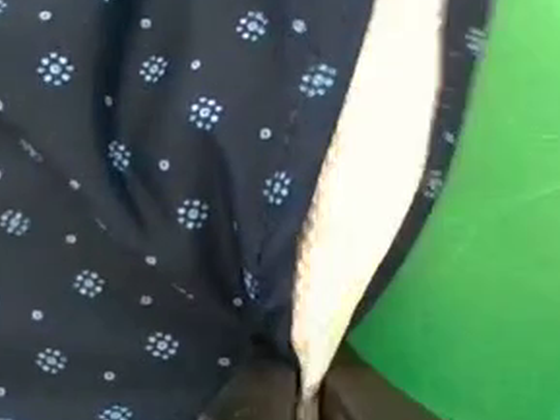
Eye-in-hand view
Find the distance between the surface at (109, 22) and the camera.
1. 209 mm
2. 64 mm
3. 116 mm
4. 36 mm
3
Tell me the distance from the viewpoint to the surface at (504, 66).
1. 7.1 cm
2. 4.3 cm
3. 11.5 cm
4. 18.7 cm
3
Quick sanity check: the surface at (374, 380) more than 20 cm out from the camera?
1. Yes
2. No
2
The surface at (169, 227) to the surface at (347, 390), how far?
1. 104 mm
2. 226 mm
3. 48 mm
3
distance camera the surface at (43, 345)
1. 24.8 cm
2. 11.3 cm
2
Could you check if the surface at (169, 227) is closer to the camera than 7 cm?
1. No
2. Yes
1
